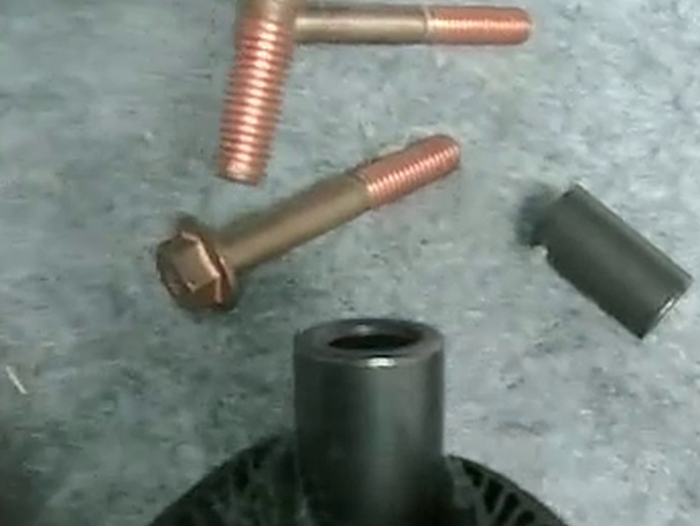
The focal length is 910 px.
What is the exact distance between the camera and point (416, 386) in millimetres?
111

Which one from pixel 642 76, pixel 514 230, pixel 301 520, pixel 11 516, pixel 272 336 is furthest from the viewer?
pixel 642 76

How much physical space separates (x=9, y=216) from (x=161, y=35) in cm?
6.0

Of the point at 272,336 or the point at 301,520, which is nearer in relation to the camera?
the point at 301,520

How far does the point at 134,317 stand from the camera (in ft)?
0.619

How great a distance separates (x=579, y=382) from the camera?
0.191 meters

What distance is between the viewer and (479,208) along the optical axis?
21.3cm

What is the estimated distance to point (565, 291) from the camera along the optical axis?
8.01 inches

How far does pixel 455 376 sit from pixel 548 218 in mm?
42

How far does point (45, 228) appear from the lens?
197 millimetres

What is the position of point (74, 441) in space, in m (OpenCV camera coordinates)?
(-0.051, 0.033, 0.174)

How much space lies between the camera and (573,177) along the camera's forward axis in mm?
222

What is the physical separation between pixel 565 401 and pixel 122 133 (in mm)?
114

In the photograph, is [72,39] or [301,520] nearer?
[301,520]

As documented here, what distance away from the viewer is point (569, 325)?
199mm

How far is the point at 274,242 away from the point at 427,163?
4.3 centimetres

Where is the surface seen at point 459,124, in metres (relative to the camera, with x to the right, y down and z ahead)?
(0.027, -0.034, 0.226)
